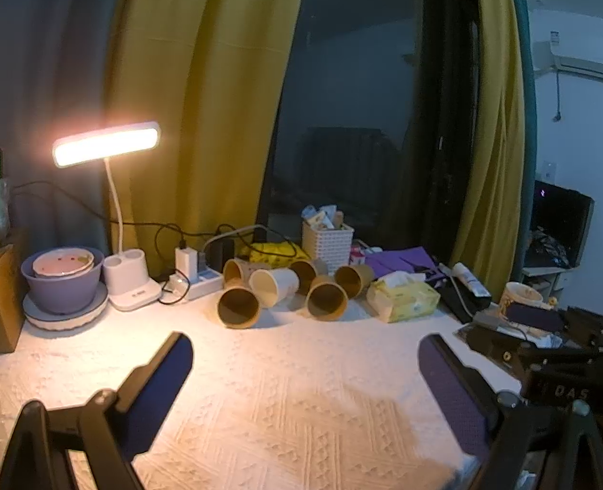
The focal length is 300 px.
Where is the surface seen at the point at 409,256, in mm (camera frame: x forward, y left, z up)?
(758, -292, -29)

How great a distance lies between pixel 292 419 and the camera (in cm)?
29.2

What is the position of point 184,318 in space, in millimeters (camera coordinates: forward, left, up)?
(459, 200, -123)

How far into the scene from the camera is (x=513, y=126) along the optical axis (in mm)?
937

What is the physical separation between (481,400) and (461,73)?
54.49 inches

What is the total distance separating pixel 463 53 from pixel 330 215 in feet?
3.448

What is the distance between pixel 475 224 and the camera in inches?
42.07

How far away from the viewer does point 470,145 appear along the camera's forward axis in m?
1.030

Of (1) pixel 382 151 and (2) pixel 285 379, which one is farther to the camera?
(1) pixel 382 151

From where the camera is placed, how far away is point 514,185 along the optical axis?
0.979 meters

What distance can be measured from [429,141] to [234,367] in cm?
118.8

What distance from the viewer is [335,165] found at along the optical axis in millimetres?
960

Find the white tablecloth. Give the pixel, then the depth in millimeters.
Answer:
(286, 407), 308 millimeters

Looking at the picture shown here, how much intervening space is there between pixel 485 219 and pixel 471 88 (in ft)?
1.884

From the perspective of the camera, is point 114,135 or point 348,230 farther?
point 348,230

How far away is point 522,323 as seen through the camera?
199 mm

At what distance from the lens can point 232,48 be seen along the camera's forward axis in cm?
45.8

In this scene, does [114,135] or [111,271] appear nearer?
[114,135]
